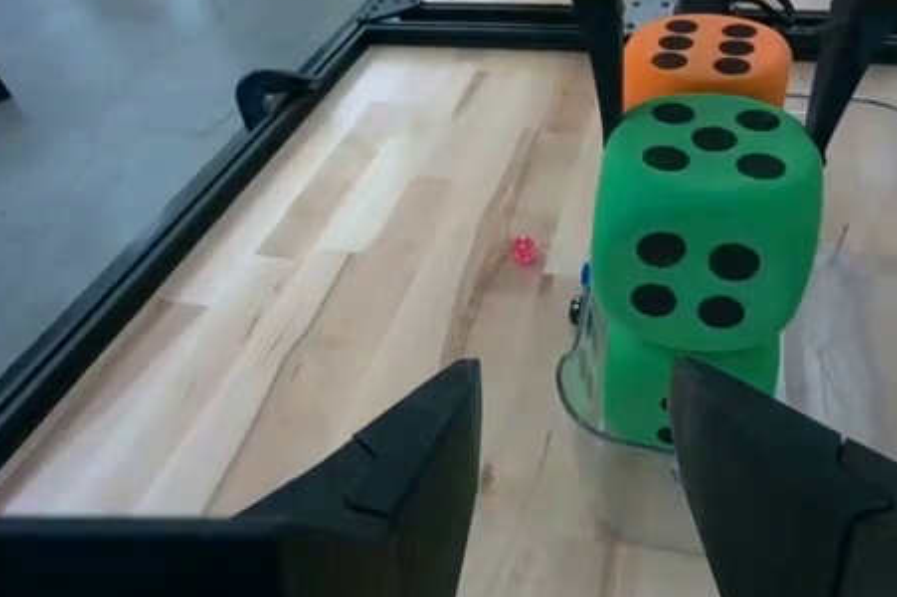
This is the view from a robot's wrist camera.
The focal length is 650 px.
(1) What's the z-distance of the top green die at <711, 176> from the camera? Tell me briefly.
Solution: It's roughly 223 millimetres from the lens.
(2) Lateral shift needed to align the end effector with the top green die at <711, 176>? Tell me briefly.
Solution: Just about 55 millimetres to the right.
